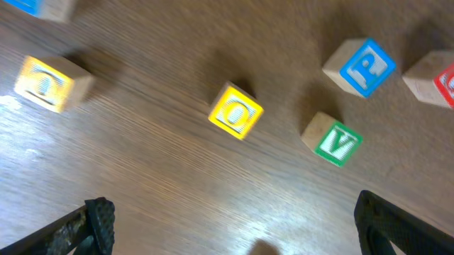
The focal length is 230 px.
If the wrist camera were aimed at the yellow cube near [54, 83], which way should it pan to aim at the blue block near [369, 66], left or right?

right

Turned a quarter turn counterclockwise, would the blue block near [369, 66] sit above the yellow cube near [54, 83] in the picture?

yes

